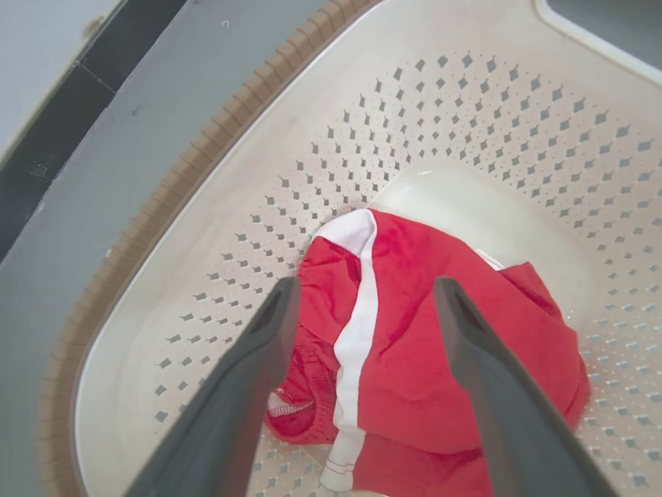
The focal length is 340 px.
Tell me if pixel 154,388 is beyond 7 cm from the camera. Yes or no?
Yes.

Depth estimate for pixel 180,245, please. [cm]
I'd estimate 15.0 cm.

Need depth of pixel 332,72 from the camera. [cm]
About 15.1 cm from the camera.

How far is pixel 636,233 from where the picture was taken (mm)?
About 171 mm from the camera.

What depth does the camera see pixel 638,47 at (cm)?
Looks like 11.4 cm.

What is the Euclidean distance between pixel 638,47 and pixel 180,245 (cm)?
Straight line: 20.6 cm.

